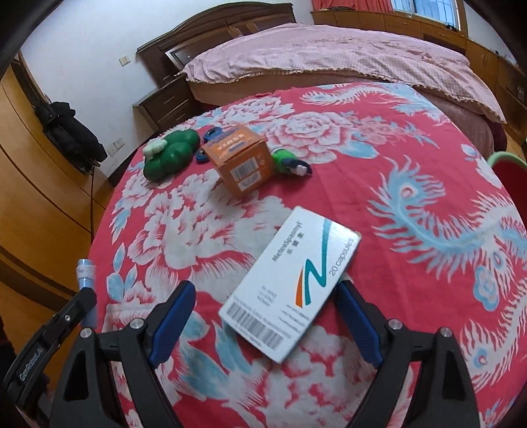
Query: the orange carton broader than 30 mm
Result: yes
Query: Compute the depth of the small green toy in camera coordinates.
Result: 159 mm
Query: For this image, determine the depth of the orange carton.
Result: 152 mm
